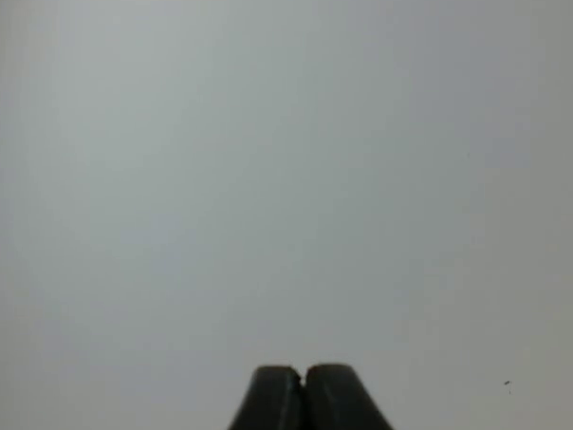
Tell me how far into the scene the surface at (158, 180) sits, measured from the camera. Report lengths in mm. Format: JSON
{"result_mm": 310}
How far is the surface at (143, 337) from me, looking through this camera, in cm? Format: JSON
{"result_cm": 30.4}
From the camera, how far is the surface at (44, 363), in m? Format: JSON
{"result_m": 0.331}
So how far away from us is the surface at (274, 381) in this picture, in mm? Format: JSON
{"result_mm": 109}
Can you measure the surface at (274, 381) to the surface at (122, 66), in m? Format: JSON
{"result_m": 0.241}
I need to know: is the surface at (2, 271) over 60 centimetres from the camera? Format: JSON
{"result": false}
